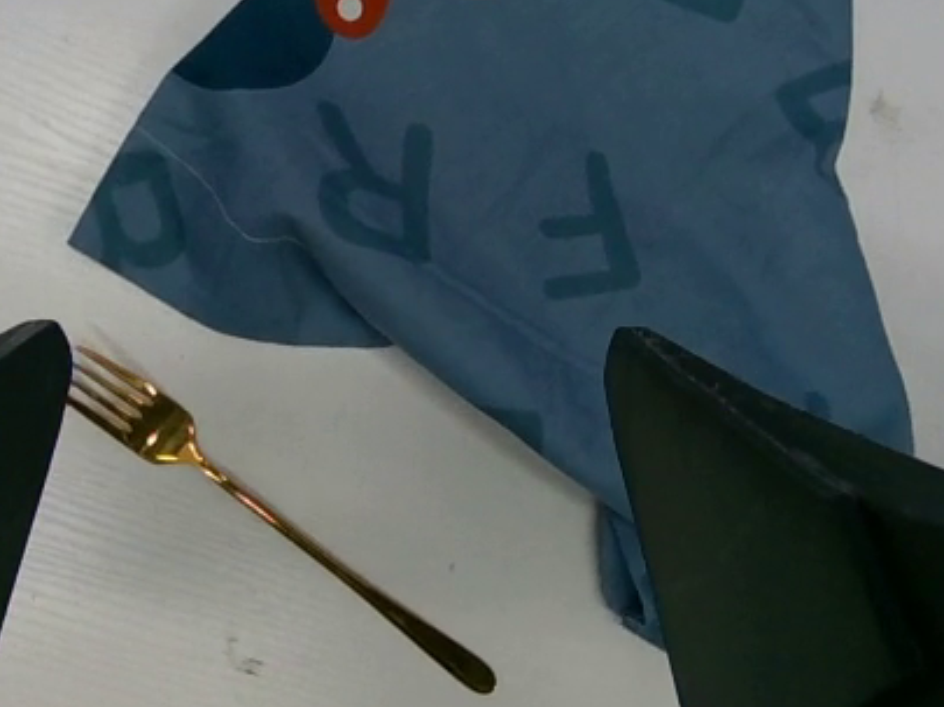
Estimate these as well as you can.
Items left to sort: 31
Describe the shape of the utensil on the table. It is long and slender, with a narrow handle that widens into a head with several prongs.
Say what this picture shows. A gold fork lies on a white surface beside a rumpled blue cloth printed with letters, with dark gripper jaws at the edges.
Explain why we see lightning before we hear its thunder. Light travels much faster than sound, so the flash reaches us first.
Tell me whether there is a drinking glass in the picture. No, there isn't one.
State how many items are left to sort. 31 items
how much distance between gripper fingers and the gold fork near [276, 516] 21.7 cm
